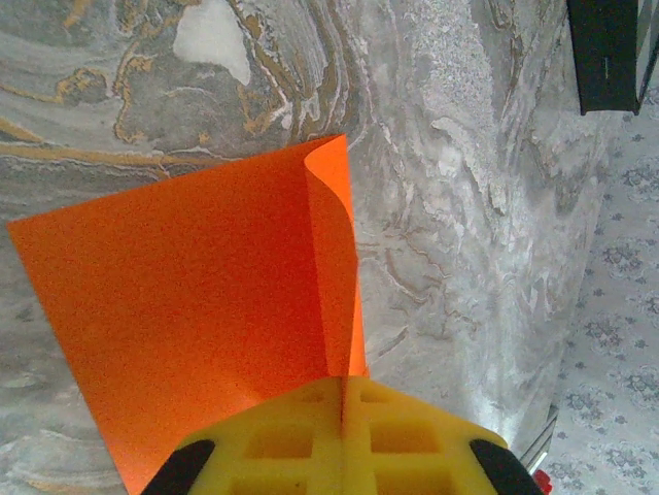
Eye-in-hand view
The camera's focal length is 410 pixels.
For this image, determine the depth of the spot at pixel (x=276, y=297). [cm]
11.9 cm
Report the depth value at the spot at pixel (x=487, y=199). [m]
0.244 m
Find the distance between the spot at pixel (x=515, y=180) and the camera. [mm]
274 mm
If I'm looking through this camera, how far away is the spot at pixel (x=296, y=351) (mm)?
128 mm
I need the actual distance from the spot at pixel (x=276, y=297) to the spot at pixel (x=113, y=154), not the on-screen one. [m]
0.056 m
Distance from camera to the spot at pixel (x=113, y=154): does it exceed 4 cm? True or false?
true
